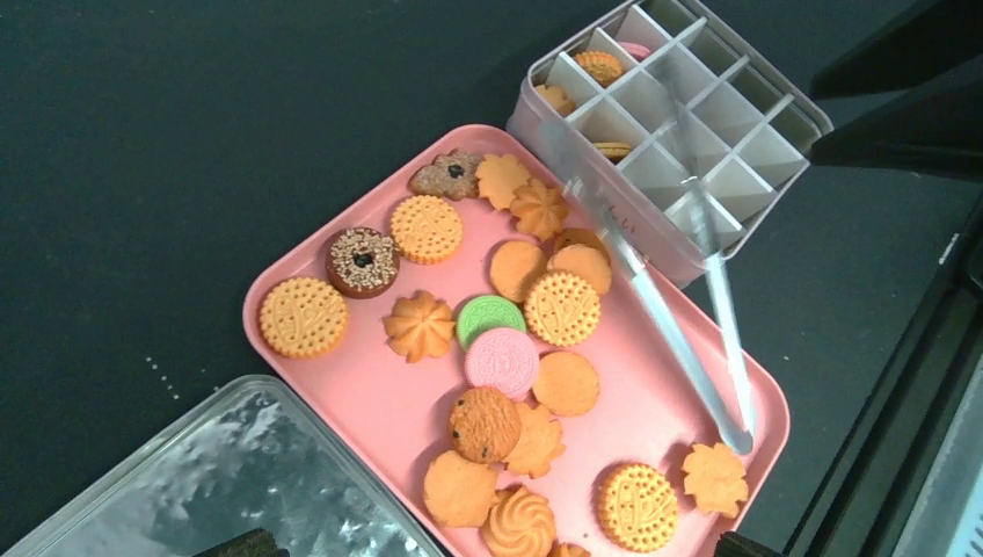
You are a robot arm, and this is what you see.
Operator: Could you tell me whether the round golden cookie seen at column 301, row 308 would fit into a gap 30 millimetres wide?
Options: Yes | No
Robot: No
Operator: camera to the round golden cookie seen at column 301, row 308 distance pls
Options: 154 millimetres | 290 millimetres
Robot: 290 millimetres
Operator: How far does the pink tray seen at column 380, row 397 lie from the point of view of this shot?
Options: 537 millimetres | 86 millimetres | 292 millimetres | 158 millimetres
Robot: 292 millimetres
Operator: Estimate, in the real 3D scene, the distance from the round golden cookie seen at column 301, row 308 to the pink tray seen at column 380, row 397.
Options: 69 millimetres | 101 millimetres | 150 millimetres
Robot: 69 millimetres
